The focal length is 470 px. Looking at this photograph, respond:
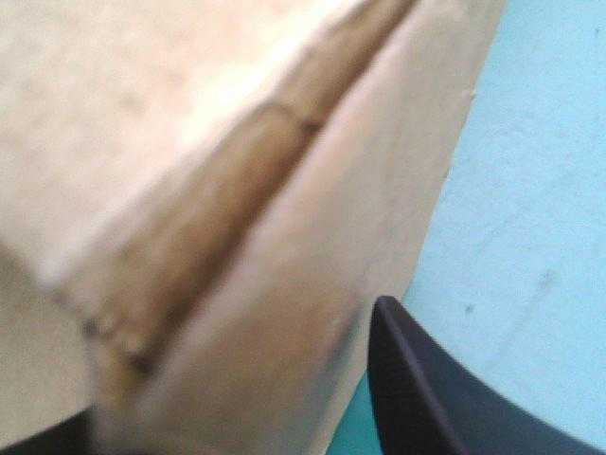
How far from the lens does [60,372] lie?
0.235 meters

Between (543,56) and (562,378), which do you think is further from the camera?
(543,56)

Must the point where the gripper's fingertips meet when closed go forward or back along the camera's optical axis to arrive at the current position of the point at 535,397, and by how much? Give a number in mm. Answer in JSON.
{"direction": "forward", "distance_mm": 80}

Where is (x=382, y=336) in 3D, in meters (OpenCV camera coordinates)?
(0.018, 0.029, 0.104)

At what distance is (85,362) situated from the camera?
0.770 feet

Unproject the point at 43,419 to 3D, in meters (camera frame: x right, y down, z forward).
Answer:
(-0.125, 0.103, 0.228)

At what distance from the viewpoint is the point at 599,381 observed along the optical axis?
0.201 metres

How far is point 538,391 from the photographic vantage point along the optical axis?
0.203 m

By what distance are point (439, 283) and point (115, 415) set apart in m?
0.185

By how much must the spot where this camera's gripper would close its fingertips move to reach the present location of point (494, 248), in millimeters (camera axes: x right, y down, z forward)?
(92, -11, 106)

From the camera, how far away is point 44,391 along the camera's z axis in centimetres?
23.2

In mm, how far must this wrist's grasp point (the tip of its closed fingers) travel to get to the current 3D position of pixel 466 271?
130

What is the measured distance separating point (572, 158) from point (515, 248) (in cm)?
5.7

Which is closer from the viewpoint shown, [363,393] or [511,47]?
[363,393]

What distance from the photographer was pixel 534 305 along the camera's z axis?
216mm

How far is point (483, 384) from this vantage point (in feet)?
0.265

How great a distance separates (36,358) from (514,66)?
29.7cm

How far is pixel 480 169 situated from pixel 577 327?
0.086 m

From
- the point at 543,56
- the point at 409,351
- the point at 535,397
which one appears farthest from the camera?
the point at 543,56

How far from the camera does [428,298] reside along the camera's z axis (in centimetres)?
22.4

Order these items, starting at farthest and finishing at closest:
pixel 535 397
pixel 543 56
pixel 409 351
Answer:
pixel 543 56
pixel 535 397
pixel 409 351

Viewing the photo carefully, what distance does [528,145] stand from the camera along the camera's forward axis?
24.5 centimetres

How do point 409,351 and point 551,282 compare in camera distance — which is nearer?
point 409,351

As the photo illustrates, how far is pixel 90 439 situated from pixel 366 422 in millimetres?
170

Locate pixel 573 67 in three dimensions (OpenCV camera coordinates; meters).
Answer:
(0.147, -0.075, 0.257)

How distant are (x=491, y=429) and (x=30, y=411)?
23.8 centimetres

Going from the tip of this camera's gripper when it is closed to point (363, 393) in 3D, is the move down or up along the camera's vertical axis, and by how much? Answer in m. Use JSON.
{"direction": "down", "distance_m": 0.053}
